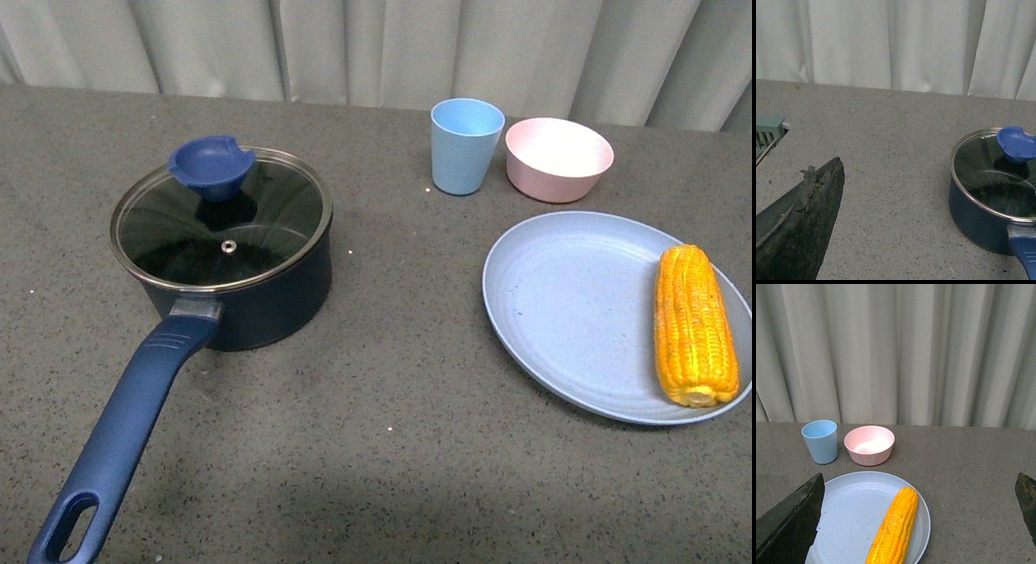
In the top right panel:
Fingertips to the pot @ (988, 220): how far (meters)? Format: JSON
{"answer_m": 0.258}
